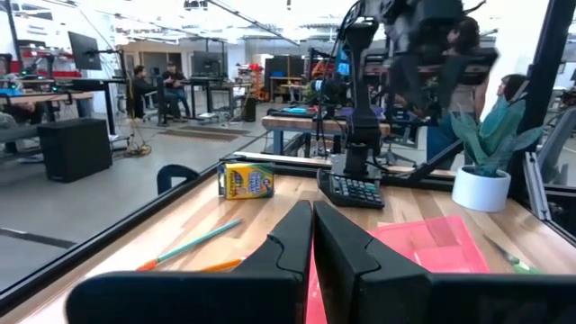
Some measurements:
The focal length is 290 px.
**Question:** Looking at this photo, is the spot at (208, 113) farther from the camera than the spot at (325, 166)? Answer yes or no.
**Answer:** yes

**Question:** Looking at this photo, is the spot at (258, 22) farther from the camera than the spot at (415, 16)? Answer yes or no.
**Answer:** yes

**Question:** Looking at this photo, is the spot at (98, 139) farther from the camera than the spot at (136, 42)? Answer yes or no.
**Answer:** no

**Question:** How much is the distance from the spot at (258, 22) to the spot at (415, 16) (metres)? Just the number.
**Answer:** 4.74

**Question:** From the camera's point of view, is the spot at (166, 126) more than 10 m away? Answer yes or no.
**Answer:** no

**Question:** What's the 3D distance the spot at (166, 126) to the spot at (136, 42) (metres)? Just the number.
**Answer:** 1.49

